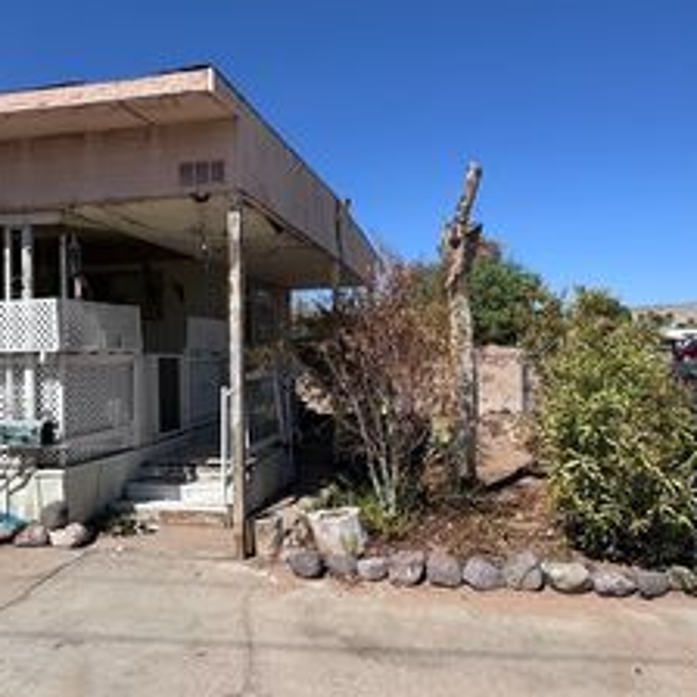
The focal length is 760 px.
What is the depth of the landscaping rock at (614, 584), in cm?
552.5
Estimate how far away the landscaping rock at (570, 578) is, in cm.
559.8
